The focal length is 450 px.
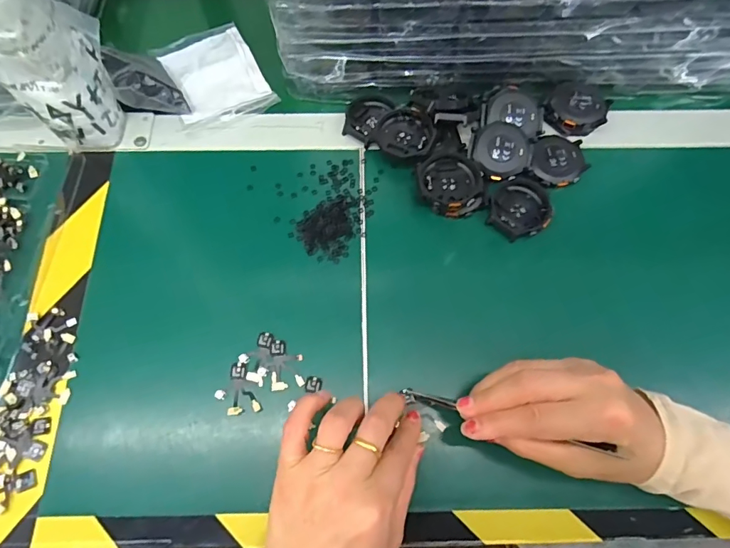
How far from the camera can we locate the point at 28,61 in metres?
0.298

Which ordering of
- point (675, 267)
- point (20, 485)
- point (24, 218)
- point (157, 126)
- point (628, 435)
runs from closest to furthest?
point (628, 435)
point (20, 485)
point (24, 218)
point (157, 126)
point (675, 267)

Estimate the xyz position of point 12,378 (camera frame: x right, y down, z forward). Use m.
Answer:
(-0.247, 0.073, 0.314)

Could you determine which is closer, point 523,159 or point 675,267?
point 523,159

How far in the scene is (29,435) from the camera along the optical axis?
302 mm

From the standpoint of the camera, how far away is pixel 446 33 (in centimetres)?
37.8

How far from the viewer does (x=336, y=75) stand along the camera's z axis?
0.400m

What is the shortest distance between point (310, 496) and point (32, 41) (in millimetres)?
330

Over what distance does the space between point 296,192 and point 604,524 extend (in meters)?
0.325

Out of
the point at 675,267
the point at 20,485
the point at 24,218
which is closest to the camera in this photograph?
the point at 20,485

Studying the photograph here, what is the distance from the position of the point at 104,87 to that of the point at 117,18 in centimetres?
20.2

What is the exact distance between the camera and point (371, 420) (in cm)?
25.8

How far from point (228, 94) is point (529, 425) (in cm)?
37.4

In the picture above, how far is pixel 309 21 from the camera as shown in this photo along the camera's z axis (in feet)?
1.169

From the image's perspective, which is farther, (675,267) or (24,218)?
(675,267)

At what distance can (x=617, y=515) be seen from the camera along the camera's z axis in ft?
0.953

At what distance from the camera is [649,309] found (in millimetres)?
661

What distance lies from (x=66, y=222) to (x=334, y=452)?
28.8cm

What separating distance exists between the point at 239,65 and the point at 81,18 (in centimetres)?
13.7

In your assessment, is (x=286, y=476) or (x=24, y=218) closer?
(x=286, y=476)

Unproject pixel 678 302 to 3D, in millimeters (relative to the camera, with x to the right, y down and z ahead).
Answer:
(436, 39, 623)

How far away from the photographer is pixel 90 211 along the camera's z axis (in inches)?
14.48

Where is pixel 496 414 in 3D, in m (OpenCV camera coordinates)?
(0.076, 0.081, 0.259)
